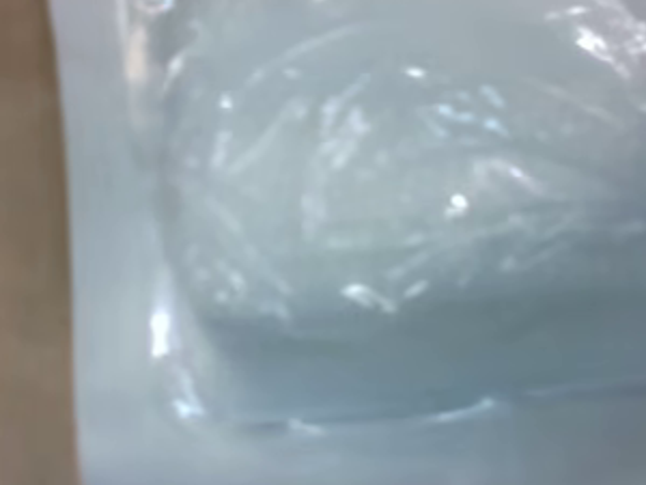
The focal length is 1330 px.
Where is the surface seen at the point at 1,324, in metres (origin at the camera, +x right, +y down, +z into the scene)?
(-0.033, 0.008, 0.136)

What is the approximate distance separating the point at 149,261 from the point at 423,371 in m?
0.03

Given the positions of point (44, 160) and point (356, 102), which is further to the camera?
point (44, 160)

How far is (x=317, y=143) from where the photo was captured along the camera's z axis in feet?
0.37

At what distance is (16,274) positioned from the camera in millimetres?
138

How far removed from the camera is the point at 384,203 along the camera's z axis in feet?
0.36

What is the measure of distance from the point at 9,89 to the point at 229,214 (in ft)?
0.15

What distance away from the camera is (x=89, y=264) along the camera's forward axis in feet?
0.44

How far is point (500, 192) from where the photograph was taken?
11.1 centimetres

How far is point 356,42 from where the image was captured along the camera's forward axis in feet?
0.37

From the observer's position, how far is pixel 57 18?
14.5 cm

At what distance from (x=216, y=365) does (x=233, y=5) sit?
0.106 ft

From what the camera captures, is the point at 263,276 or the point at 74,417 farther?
the point at 74,417

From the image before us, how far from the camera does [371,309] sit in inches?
4.37

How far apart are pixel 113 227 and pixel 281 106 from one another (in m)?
0.03

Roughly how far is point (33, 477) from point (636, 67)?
6.9cm

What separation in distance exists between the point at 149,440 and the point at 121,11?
4.8 centimetres

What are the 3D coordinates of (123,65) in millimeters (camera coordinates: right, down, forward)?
(-21, -19, 140)

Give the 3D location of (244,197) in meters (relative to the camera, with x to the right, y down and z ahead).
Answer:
(-0.007, -0.004, 0.111)

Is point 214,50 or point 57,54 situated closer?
point 214,50

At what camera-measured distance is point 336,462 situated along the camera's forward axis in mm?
126
